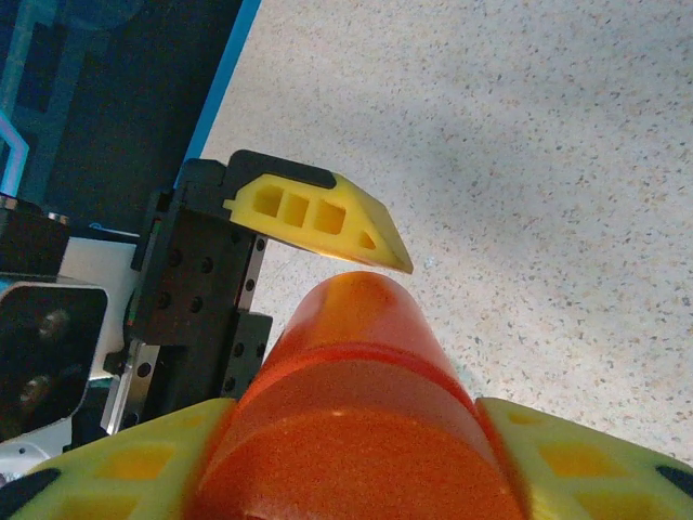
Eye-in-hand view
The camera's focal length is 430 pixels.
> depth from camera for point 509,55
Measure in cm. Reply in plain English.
From the viewpoint of this photo, point 509,55 is 32.2 cm away.
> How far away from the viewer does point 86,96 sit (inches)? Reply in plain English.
The distance from the camera to point 86,96 is 23.4 in.
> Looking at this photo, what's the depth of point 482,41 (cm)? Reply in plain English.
Relative to the camera, point 482,41 sits at a depth of 34.1 cm.
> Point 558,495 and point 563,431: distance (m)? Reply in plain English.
In the real scene, point 558,495 and point 563,431 are separated by 0.018 m, point to point.
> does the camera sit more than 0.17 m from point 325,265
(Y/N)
Y
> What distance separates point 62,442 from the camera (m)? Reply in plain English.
The camera sees point 62,442 at a depth of 0.437 m.
